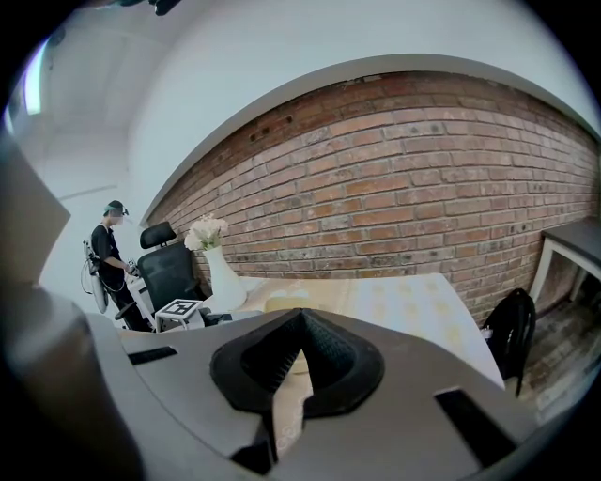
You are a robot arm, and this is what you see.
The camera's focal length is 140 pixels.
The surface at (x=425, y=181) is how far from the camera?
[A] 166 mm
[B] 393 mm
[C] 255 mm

B

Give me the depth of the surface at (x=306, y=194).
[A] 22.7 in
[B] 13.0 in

A

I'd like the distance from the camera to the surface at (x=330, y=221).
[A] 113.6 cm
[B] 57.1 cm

B

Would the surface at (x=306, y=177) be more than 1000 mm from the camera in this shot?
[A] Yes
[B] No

B

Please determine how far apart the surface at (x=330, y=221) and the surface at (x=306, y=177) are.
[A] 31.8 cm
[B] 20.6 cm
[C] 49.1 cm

B

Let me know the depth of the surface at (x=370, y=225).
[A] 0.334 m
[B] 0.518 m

B

